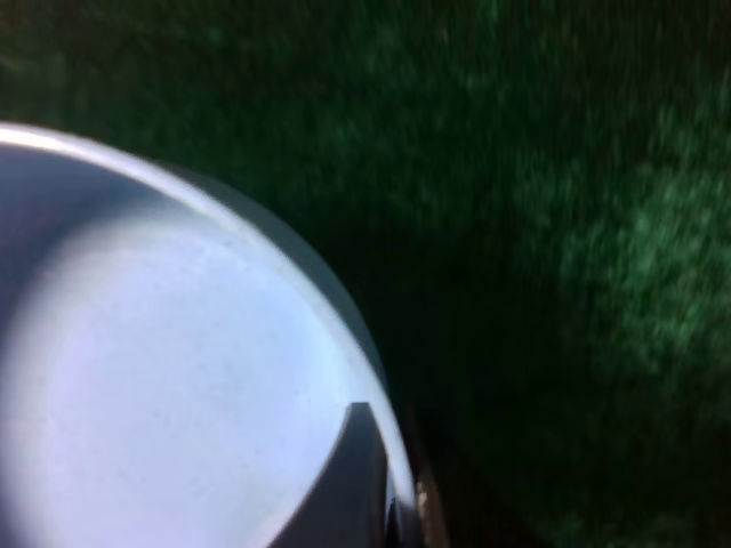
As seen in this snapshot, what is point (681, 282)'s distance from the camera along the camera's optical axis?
0.215 m

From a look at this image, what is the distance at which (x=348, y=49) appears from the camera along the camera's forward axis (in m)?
0.199

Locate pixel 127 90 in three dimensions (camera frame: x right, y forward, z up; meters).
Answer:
(-0.069, 0.201, 0.053)

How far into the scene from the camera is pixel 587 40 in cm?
19.9

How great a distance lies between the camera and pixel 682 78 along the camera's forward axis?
0.201 metres

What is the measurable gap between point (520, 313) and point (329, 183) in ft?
0.235

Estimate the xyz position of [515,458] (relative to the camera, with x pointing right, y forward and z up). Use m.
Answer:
(0.048, 0.230, -0.060)

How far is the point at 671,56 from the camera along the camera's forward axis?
0.655ft

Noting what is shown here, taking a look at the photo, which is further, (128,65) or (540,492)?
(540,492)

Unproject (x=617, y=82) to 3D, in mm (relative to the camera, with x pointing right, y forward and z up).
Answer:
(71, 201, 55)

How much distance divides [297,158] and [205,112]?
1.16 inches

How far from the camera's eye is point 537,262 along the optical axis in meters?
0.214

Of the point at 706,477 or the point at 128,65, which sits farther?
the point at 706,477

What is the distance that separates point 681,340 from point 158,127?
172 mm

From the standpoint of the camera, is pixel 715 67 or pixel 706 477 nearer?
pixel 715 67

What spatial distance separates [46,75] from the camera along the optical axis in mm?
200

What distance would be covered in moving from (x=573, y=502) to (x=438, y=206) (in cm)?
11.1

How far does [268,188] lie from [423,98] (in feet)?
0.172

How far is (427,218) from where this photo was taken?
21.0 cm

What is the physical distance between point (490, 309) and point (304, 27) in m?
0.100

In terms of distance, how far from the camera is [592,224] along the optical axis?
0.692ft
